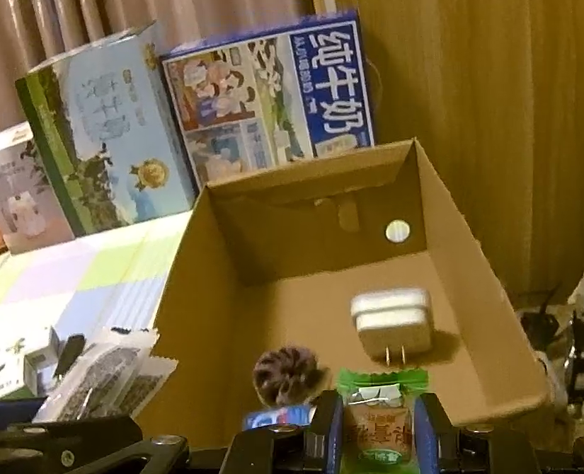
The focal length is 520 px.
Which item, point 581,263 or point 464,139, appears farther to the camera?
point 581,263

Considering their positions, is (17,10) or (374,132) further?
(17,10)

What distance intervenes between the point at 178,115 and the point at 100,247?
0.727 feet

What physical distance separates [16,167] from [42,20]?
982 mm

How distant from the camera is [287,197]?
0.52 meters

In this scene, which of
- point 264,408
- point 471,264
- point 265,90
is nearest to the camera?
point 471,264

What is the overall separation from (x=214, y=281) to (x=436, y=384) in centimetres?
21.6

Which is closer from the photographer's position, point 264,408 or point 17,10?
point 264,408

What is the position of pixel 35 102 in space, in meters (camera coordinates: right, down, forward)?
(-0.371, -0.195, 0.684)

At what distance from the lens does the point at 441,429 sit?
0.10 meters

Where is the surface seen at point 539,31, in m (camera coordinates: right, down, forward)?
(0.383, -0.340, 0.744)

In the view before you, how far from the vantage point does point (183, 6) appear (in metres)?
1.46

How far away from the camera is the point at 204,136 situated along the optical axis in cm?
76.0

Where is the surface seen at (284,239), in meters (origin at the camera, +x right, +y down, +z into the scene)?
(-0.008, 0.002, 0.547)

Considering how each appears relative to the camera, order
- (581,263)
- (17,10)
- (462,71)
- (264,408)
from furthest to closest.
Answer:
(17,10) → (581,263) → (462,71) → (264,408)

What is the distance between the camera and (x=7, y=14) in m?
1.46

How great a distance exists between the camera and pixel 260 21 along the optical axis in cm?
153.3

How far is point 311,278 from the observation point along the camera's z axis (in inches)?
22.10

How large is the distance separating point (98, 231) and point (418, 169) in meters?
0.52

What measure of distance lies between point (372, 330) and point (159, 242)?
0.41 metres

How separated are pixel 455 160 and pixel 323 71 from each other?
302mm

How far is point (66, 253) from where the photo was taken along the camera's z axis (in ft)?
2.53

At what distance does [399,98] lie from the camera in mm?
808
